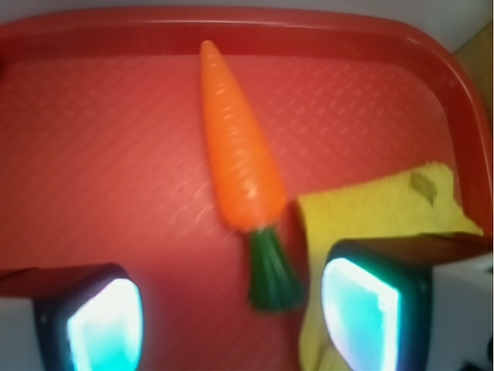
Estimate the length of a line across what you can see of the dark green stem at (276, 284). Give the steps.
Actual span ≈ 2.8 cm
Edge pixels: (276, 235), (276, 311)
Span in the image = 311 - 235 = 76 px
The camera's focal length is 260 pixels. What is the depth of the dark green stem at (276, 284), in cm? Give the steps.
Distance = focal length · actual span / span in the image = 260 · 2.8 / 76 = 9.6 cm
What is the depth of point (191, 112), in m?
0.13
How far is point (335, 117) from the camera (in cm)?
13.4
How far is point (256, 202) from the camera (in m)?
0.10
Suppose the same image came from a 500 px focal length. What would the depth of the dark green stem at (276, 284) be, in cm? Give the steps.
Distance = focal length · actual span / span in the image = 500 · 2.8 / 76 = 18.4 cm
